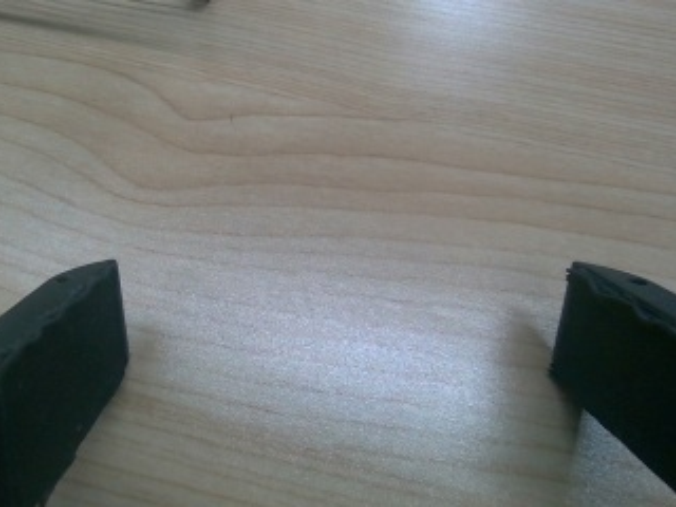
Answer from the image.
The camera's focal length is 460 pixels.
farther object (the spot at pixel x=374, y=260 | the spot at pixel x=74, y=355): The spot at pixel x=374, y=260
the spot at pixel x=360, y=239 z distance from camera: 11.5 centimetres
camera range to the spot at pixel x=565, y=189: 12.7 centimetres
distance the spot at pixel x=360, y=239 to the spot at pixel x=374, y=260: 0.7 centimetres
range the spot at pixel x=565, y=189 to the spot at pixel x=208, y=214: 9.4 centimetres
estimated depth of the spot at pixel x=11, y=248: 10.5 centimetres
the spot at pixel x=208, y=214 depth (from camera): 11.4 centimetres
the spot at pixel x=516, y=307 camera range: 11.1 centimetres
